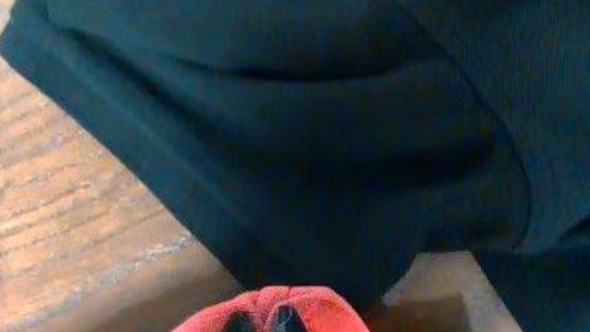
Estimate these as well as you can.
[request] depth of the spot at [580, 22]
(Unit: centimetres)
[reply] ~13.1 centimetres.
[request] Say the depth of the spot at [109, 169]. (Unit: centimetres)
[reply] ~16.7 centimetres.
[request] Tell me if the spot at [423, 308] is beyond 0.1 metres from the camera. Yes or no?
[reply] Yes.
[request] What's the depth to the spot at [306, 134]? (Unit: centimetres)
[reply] ~13.8 centimetres.
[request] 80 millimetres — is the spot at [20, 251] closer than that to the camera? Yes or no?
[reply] No.
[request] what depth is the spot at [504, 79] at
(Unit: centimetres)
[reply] ~13.1 centimetres.
